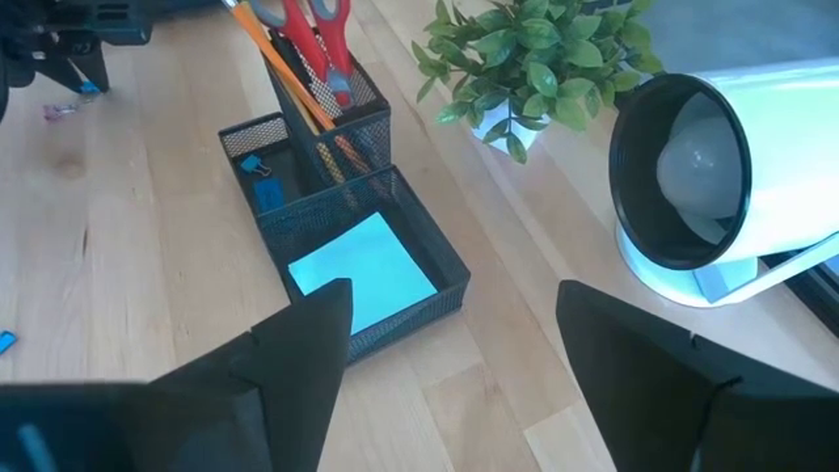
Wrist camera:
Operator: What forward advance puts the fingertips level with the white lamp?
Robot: About 13.2 centimetres
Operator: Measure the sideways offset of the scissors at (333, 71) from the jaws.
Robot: 6.4 centimetres to the left
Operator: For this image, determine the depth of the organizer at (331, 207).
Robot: About 31.4 centimetres
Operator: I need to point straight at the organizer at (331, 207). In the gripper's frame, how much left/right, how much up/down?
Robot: 7.5 centimetres to the left, 3.6 centimetres down
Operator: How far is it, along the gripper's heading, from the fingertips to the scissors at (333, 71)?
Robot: About 18.9 centimetres
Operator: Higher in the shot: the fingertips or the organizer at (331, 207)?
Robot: The organizer at (331, 207)
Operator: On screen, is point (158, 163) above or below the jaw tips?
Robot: Above
